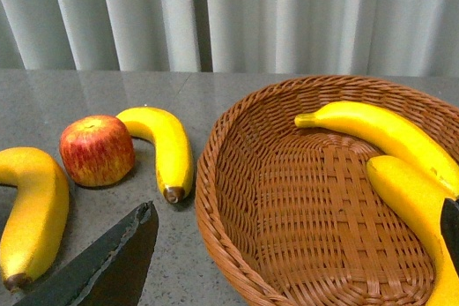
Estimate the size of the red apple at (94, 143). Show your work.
Actual size ≈ 7.2 cm
Edge pixels: (86, 117), (108, 185)
Size in the image = √((108 − 86)² + (185 − 117)²) = 71 px
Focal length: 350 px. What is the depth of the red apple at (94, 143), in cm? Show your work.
Depth = focal length × actual size / size in the image = 350 × 7.2 / 71 = 35.5 cm
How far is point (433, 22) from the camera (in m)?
0.59
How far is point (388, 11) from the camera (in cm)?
61.2
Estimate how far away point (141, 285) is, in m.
0.09
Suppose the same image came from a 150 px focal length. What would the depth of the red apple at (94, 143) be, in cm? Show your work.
Depth = focal length × actual size / size in the image = 150 × 7.2 / 71 = 15.2 cm
